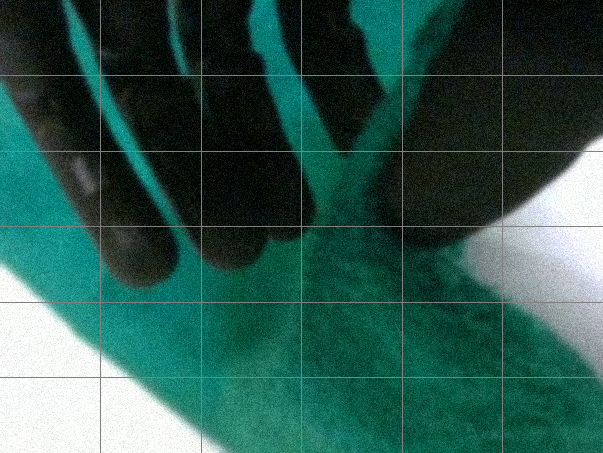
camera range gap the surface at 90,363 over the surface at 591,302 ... 58 mm
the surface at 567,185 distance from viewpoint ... 209 mm
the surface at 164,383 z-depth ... 226 mm
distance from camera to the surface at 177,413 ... 222 mm
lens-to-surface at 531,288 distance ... 198 mm
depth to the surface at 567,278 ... 195 mm
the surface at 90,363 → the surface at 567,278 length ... 194 mm
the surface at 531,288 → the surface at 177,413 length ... 140 mm
